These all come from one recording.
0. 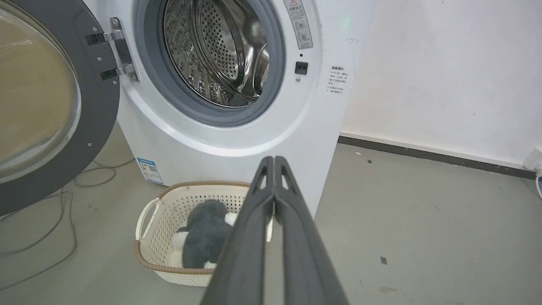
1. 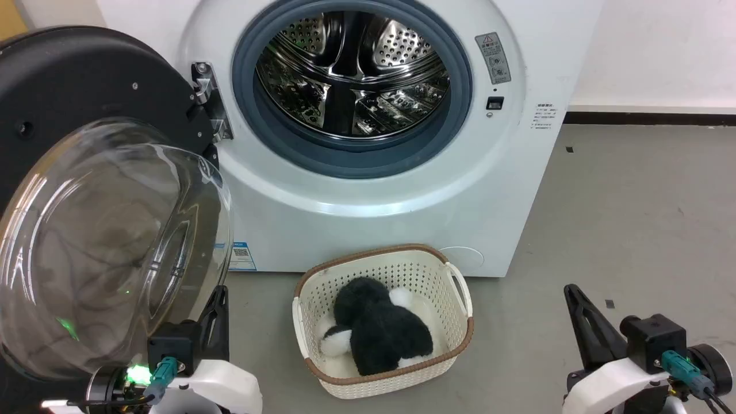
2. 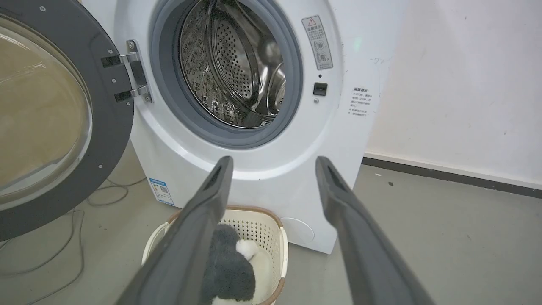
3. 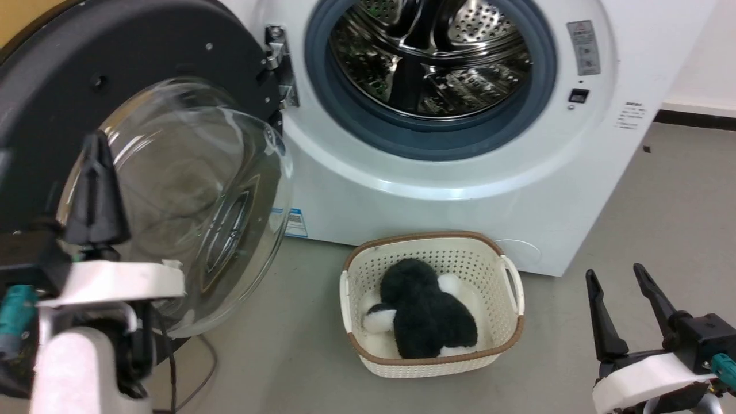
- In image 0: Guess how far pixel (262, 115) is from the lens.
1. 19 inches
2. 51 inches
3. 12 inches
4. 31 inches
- 1.
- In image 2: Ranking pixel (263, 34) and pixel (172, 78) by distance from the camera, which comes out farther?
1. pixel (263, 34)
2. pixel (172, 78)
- 1.
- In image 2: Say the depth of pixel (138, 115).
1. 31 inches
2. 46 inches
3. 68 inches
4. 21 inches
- 4.
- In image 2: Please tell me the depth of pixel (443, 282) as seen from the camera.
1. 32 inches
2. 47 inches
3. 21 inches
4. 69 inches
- 3.
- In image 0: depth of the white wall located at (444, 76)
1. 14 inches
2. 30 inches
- 2.
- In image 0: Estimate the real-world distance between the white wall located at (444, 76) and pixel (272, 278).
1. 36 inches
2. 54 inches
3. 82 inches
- 1.
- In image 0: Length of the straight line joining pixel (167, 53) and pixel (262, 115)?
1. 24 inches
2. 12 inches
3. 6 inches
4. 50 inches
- 2.
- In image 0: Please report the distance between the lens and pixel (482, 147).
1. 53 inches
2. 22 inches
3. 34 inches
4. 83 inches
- 3.
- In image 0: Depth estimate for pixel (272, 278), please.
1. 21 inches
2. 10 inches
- 1.
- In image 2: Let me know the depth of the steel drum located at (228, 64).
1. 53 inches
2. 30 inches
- 2.
